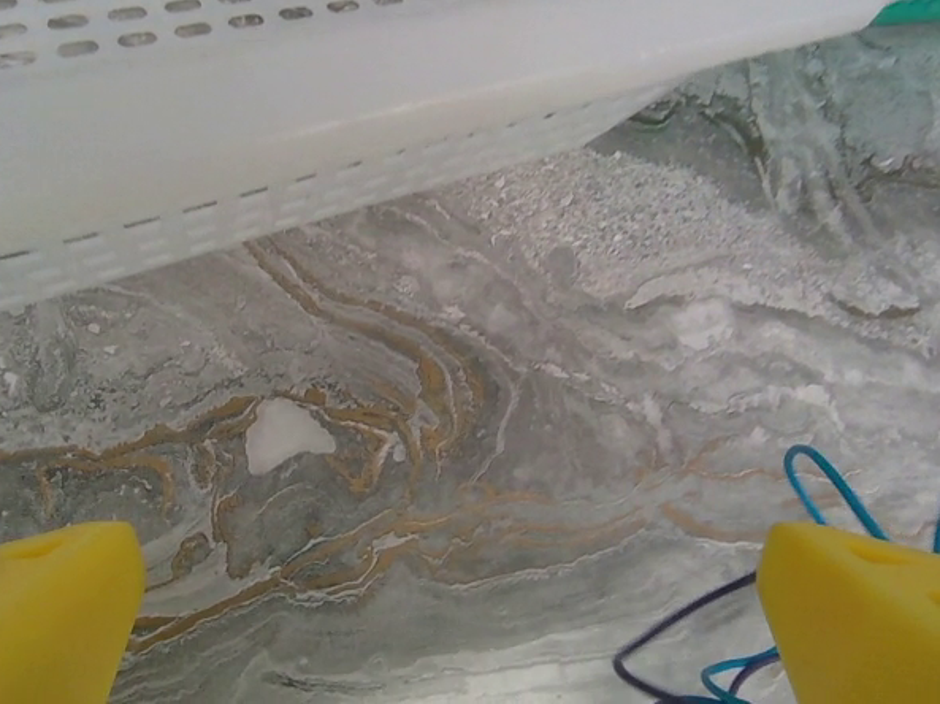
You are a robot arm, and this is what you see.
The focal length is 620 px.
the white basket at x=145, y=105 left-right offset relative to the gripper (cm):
3 to the left
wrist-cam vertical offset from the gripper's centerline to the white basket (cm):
6 up
